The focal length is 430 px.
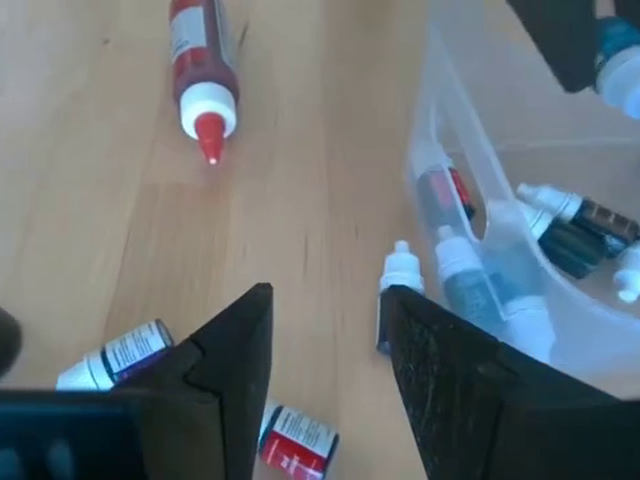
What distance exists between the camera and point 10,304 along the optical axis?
17.1 cm

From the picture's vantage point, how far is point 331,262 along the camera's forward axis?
19.4cm

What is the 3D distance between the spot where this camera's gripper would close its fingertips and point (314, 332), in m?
0.069

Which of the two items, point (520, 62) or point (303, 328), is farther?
point (520, 62)

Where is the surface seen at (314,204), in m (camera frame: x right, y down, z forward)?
(-0.003, -0.017, 0.210)

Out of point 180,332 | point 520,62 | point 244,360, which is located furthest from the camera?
point 520,62

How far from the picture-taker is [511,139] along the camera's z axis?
9.55 inches

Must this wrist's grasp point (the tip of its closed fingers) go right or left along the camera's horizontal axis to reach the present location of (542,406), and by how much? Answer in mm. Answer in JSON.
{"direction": "right", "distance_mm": 25}

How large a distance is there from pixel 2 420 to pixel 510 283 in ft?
0.566

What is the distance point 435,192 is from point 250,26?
0.182 metres

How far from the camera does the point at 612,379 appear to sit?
0.175 metres

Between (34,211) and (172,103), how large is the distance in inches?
3.75

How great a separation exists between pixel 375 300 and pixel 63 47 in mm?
252

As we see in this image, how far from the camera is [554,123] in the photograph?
25.2cm

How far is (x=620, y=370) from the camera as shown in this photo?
0.177 meters

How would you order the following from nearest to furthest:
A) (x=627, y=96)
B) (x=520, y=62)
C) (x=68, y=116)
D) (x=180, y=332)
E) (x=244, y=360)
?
(x=244, y=360) < (x=627, y=96) < (x=180, y=332) < (x=68, y=116) < (x=520, y=62)

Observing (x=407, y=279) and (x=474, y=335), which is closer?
(x=474, y=335)

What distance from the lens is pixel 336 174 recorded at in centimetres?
22.2

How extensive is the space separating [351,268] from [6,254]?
6.11 inches

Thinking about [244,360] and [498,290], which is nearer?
[244,360]

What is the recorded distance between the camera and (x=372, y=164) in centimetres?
22.7

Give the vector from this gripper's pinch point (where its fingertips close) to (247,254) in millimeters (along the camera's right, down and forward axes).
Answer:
(-36, -13, 83)

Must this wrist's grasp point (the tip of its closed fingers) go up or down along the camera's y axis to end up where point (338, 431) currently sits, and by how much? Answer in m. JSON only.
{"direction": "down", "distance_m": 0.050}

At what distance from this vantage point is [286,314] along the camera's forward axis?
0.179 metres

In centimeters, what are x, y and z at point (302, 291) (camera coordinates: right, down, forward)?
(-0.8, 2.2, 18.5)

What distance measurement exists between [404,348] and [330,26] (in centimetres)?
26.0

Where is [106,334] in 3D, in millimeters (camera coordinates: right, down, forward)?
(-87, 38, 168)
